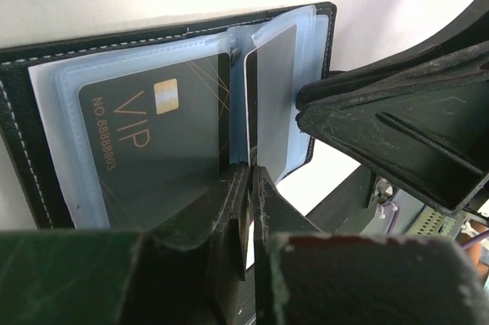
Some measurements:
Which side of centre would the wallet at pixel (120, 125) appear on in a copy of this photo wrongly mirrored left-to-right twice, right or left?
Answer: Left.
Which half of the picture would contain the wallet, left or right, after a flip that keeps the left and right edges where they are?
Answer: Left.
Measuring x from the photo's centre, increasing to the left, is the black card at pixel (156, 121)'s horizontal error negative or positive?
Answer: Positive.
